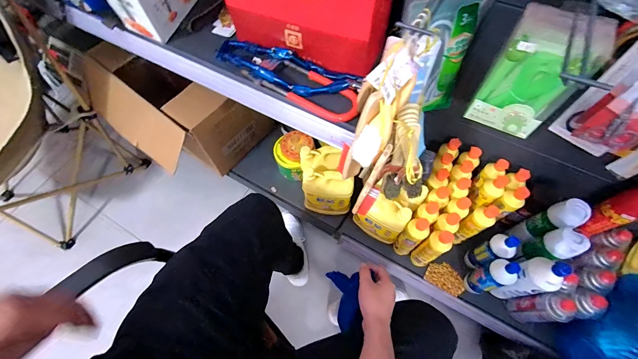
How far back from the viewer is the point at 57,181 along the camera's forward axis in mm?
1307

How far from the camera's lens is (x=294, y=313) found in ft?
3.08

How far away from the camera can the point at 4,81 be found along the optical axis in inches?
37.62

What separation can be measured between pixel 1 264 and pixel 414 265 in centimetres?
176.1

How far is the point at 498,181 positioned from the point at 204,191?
1.14 meters

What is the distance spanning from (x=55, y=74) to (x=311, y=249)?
147.9 centimetres

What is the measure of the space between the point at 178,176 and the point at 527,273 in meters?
1.28

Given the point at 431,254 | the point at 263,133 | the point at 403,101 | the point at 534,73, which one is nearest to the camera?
the point at 403,101

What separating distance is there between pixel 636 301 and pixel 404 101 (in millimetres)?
727

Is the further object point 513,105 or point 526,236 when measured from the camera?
point 526,236

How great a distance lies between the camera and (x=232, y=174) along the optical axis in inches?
40.79

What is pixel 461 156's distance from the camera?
0.80m

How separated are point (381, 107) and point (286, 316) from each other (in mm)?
801

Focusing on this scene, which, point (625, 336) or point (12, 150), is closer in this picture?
point (625, 336)

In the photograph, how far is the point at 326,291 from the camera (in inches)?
38.35

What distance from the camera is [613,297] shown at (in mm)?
656

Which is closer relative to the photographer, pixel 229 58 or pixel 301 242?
pixel 229 58

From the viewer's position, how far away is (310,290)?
970 millimetres

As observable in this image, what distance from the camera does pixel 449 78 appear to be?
588mm

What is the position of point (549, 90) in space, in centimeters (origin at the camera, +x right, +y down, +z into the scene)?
(35.9, -13.9, 43.8)

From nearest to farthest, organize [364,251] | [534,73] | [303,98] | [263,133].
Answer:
[534,73]
[303,98]
[364,251]
[263,133]

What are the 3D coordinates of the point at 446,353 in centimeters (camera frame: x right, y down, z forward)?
(22.1, 30.0, 48.5)

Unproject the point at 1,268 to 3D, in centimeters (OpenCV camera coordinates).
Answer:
(-142.8, 40.0, 126.4)
